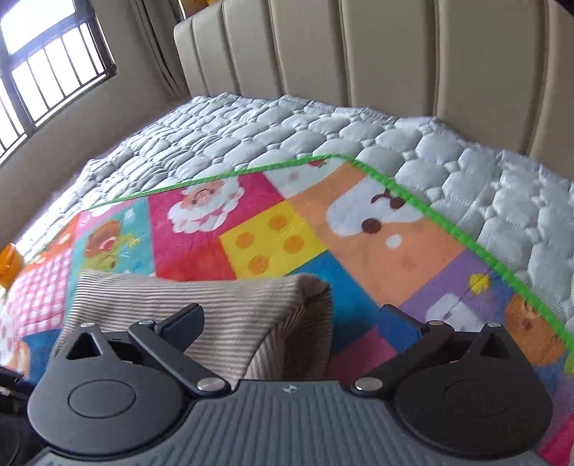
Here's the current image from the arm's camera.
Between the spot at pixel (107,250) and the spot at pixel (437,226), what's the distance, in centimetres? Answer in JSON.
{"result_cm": 46.5}
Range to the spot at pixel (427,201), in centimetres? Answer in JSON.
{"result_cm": 29.1}
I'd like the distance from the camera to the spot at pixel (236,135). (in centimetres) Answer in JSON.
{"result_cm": 51.7}
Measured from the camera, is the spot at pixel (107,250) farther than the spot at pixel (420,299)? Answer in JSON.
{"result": true}
